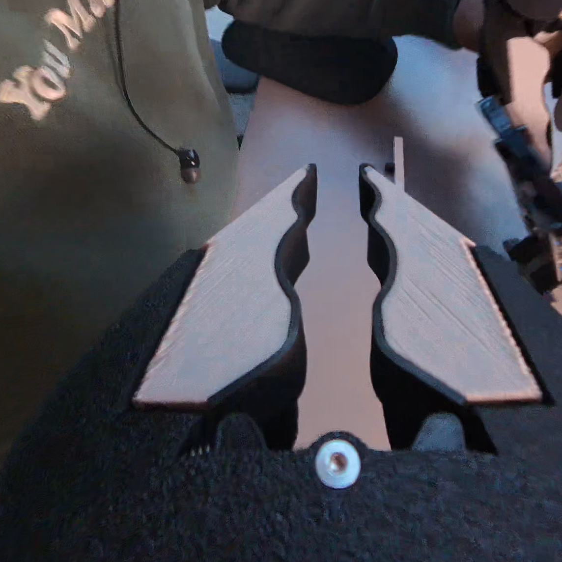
Input: Length of the straight line joining pixel (57, 3) and the green hoodie at pixel (23, 95) in mm? Number only.
Output: 46
Input: Is the green hoodie at pixel (23, 95) less than 80 mm away from where the picture was taken? Write 1 for yes and 0 for no.
Output: 0
Input: Estimate the distance that separates pixel (254, 281) and pixel (494, 416). (in mm) Number only.
Output: 52
Input: How far is pixel (374, 52) to pixel (314, 386) in mm? Number only.
Output: 328
